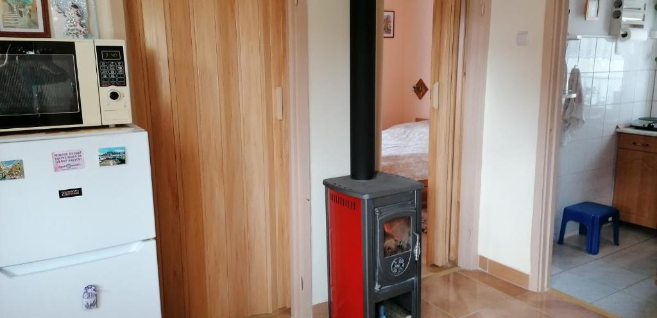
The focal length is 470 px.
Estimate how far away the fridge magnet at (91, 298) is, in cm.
169.3
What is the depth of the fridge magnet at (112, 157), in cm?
168.4
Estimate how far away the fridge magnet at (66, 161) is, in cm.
160.4
